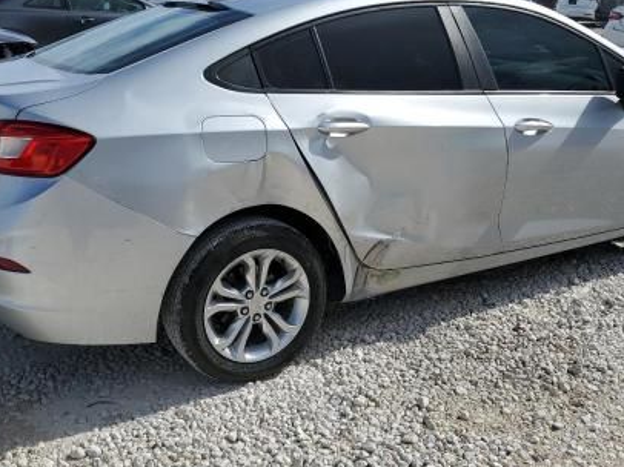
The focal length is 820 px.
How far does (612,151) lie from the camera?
4.26 meters

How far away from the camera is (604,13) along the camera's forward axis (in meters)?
19.9

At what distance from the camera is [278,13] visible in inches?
133

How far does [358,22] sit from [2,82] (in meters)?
1.51

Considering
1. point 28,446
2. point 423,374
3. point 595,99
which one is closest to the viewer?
point 28,446

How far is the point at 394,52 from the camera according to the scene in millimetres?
3576

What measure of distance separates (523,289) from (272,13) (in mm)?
2054

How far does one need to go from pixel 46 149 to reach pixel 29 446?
3.51 ft

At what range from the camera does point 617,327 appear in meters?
4.00

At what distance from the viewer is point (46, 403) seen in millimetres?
3248

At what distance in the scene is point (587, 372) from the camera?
3.58 metres

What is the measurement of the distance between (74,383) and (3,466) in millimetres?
583

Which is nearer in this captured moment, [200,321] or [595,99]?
[200,321]

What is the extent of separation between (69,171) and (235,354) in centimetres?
101

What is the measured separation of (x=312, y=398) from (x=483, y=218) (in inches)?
47.3

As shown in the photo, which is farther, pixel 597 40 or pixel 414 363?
pixel 597 40

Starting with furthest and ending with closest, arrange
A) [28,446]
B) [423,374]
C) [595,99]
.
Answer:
[595,99] > [423,374] > [28,446]

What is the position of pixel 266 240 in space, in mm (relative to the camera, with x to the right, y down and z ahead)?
(-178, 26, 3202)

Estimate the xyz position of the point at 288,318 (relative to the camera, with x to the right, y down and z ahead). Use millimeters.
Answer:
(-99, 355, 3424)

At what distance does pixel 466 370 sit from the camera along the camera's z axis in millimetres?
3571

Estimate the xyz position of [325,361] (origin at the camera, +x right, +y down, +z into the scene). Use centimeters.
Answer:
(6, 56, 361)

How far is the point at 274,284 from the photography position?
131 inches

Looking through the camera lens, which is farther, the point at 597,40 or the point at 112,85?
the point at 597,40
